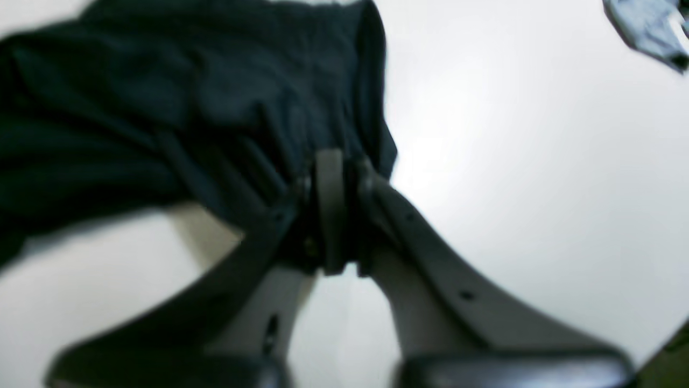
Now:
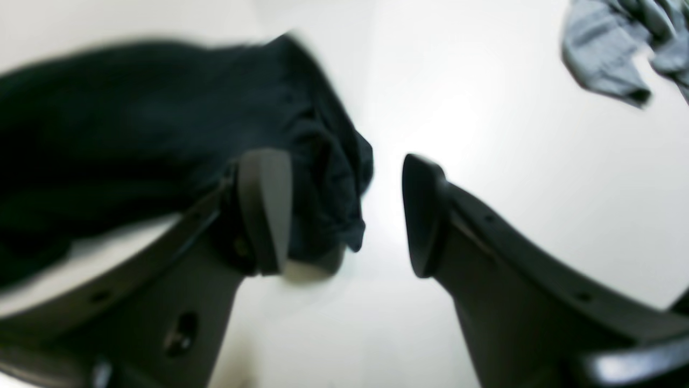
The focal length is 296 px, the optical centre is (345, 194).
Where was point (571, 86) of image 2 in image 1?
[618, 46]
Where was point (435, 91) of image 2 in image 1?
[456, 55]
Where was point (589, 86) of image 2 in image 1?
[636, 46]
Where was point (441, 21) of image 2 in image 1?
out of view
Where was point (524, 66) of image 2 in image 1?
[560, 21]
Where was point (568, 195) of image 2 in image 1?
[616, 179]
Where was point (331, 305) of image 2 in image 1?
[337, 329]
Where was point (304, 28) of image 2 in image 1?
out of view
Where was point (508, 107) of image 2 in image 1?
[544, 72]
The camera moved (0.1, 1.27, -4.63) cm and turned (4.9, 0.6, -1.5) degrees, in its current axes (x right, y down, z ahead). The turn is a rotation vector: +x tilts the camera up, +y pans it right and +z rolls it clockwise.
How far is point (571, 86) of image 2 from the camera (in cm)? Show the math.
Same point in image 1: (618, 46)
Lens distortion: small
With the camera's turn undone = (618, 46) rotated by (-4.9, -0.6, 1.5) degrees = (606, 84)
Parallax in x = 606 - 571 = 35 px
Pixels from centre = 606 - 345 = 261 px
Depth = (focal length * move right - pixels from centre * move ahead) / parallax = (296 * 0.1 - 261 * (-4.63)) / 35 = (29.6 - (-1208.43)) / 35 = 1238.03 / 35 = 35.4 cm
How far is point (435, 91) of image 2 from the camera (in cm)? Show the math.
Same point in image 1: (456, 55)
Lens distortion: small
With the camera's turn undone = (456, 55) rotated by (-4.9, -0.6, 1.5) degrees = (452, 88)
Parallax in x = 452 - 435 = 17 px
Pixels from centre = 452 - 345 = 107 px
Depth = (focal length * move right - pixels from centre * move ahead) / parallax = (296 * 0.1 - 107 * (-4.63)) / 17 = (29.6 - (-495.41)) / 17 = 525.01 / 17 = 30.9 cm
